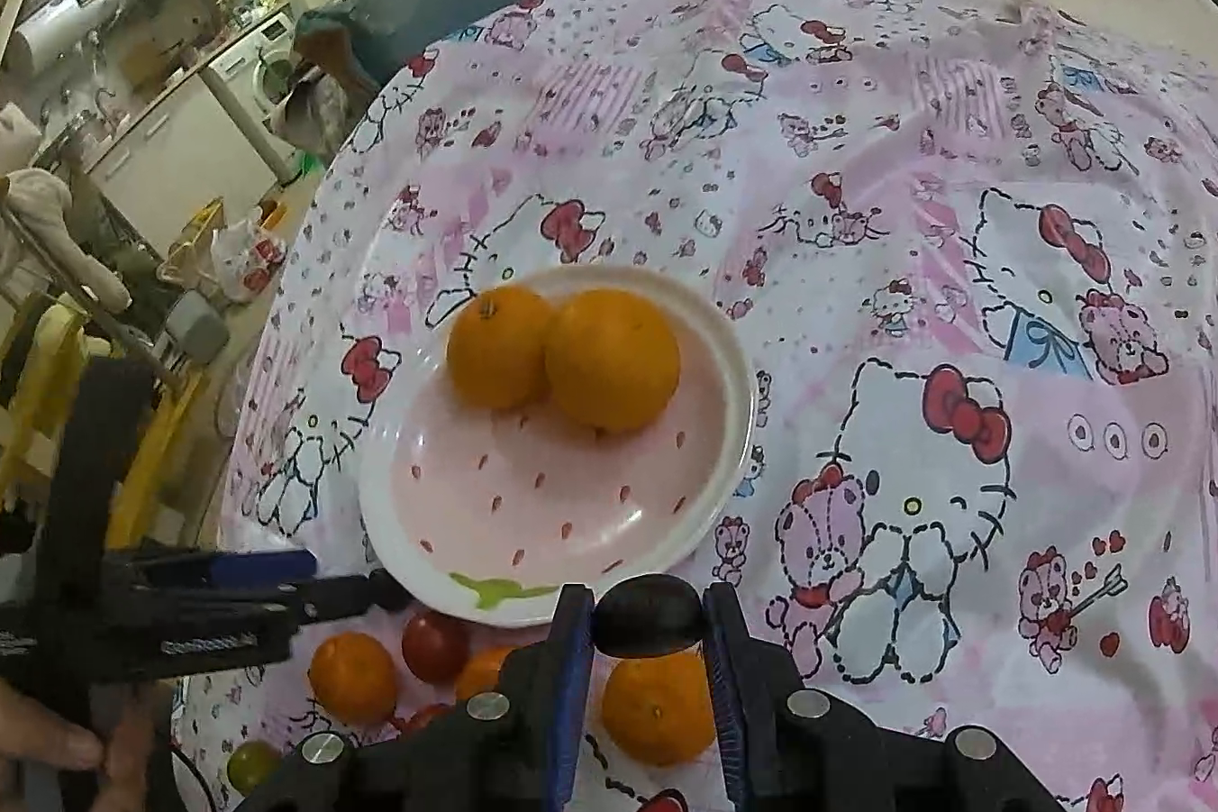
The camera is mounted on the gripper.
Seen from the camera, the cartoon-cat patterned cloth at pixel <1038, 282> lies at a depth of 23 centimeters.
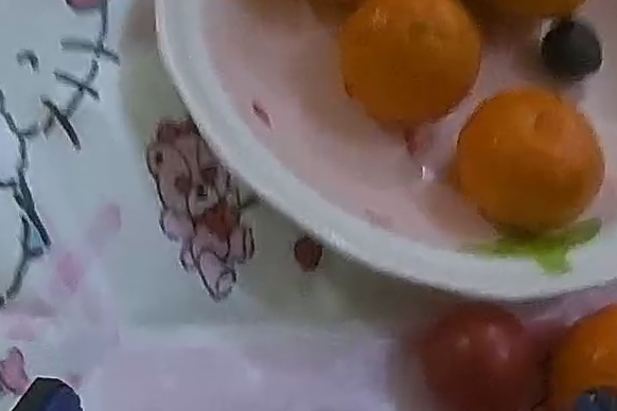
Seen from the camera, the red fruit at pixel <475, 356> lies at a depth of 16 centimeters.
